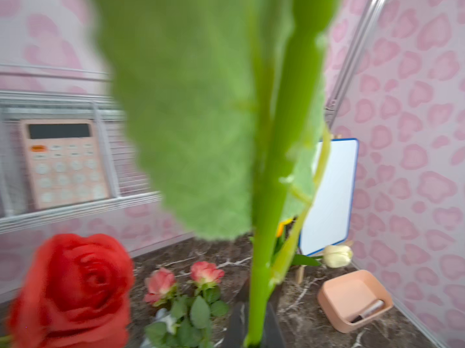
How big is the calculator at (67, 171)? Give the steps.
Actual size ≈ 11.8 cm
Opposite edges: (57, 119), (73, 203)
Size in the image = √((73 − 57)² + (203 − 119)²) = 86 px
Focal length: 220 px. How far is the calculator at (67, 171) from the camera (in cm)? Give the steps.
Distance = focal length × actual size ÷ size in the image = 220 × 11.8 ÷ 86 = 30.2 cm
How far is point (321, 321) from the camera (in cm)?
56.9
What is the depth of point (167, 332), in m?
0.43
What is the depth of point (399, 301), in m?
0.73
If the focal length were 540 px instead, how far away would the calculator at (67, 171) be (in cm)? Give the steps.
Distance = focal length × actual size ÷ size in the image = 540 × 11.8 ÷ 86 = 74.1 cm
